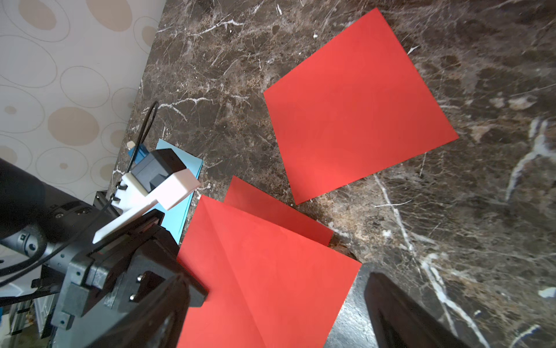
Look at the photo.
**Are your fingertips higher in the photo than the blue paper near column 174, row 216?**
no

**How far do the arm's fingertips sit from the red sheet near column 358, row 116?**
8.6 inches

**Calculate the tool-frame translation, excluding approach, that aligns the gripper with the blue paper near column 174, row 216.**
left: 8.5 inches, down: 6.7 inches

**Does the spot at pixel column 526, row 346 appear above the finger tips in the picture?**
no

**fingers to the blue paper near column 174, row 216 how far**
15.0 inches

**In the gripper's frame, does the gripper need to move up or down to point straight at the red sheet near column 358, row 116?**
up

